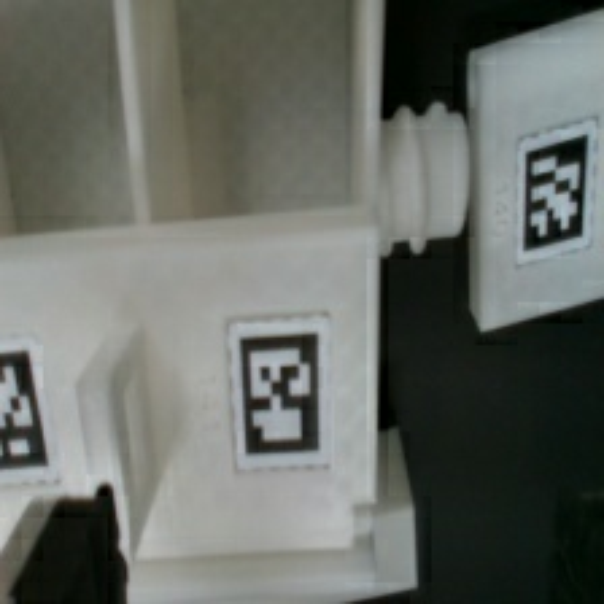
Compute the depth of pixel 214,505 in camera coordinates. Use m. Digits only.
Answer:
0.120
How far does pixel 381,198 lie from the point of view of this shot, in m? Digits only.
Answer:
0.120
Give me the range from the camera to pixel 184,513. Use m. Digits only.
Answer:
0.121
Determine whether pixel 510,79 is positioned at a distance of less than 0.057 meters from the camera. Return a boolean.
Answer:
false
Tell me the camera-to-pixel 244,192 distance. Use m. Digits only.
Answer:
0.157
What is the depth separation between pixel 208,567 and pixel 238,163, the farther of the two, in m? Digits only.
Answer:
0.030
